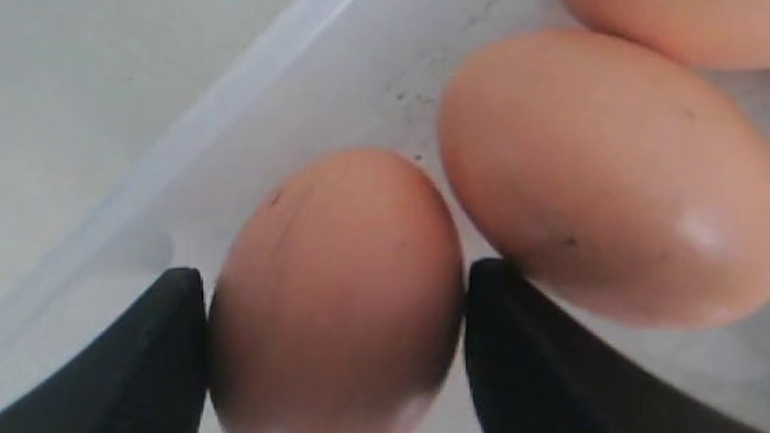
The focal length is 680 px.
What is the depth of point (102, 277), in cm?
16.6
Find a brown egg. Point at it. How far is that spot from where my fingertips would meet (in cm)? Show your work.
Where the fingertips would meet: pixel (333, 314), depth ≈ 12.0 cm
Brown egg: pixel (337, 303), depth ≈ 10.0 cm
Forward = object depth - fingertip depth = 10.0 - 12.0 = -2.0 cm
Right of the fingertips ≈ 0.0 cm
Down from the fingertips ≈ -0.7 cm
Straight-line distance = sqrt(forward^2 + right^2 + down^2) = sqrt((-2.0)^2 + 0.0^2 + (-0.7)^2) = 2.1 cm
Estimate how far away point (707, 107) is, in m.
0.102
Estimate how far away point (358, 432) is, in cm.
10.0
